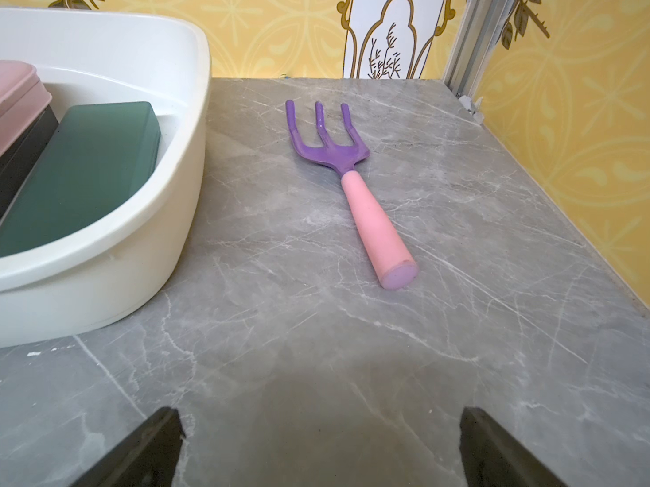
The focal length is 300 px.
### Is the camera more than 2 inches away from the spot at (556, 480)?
yes

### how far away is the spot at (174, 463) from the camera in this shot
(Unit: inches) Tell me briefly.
Estimated at 3.6 inches.

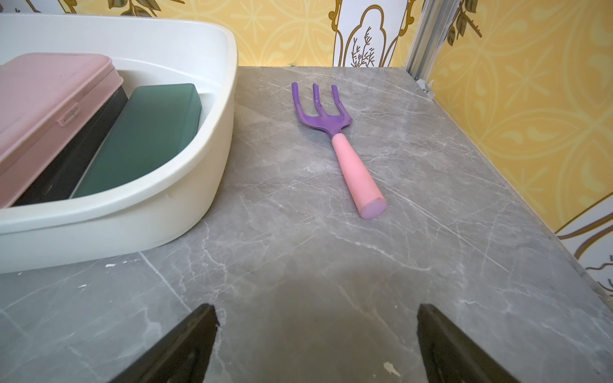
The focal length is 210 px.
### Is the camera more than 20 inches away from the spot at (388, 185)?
no

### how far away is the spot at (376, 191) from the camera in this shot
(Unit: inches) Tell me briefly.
Estimated at 7.7 inches.

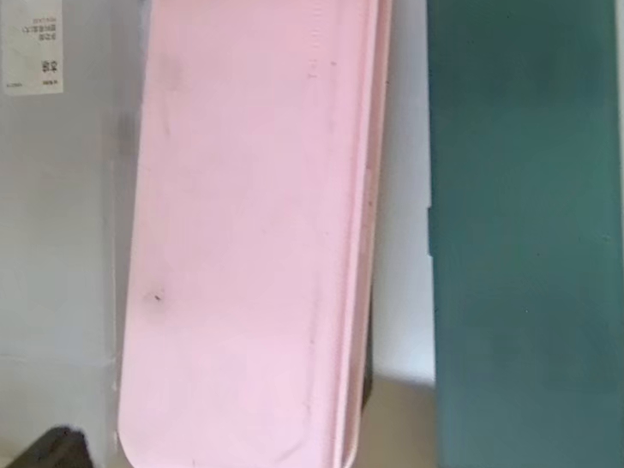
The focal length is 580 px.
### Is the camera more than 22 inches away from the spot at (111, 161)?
no

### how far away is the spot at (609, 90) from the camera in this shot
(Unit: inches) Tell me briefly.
Estimated at 7.8 inches.

